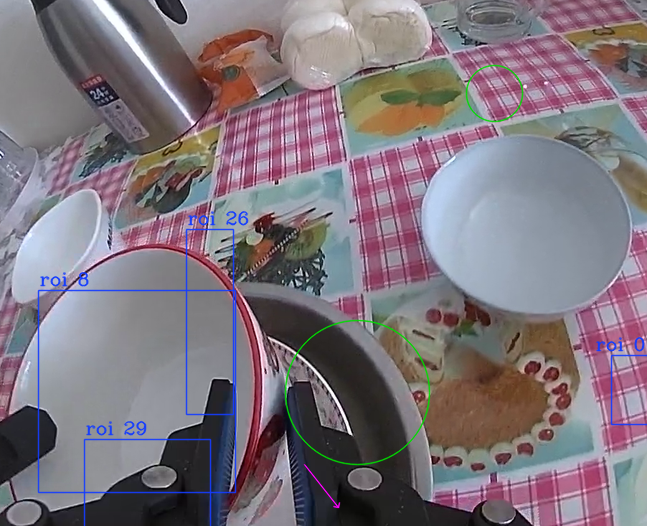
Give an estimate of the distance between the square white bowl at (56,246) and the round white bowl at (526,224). 0.397 meters
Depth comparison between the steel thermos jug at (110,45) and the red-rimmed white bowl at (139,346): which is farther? the steel thermos jug
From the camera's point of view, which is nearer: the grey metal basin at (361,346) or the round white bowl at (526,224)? the grey metal basin
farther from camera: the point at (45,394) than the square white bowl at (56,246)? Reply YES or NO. NO
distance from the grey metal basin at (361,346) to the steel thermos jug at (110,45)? 0.391 meters
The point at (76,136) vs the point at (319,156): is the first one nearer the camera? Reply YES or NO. NO
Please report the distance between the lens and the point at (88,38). 0.359 meters
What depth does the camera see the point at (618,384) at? 0.191 meters
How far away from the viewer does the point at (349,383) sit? 0.189 meters
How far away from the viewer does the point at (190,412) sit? 0.160 meters
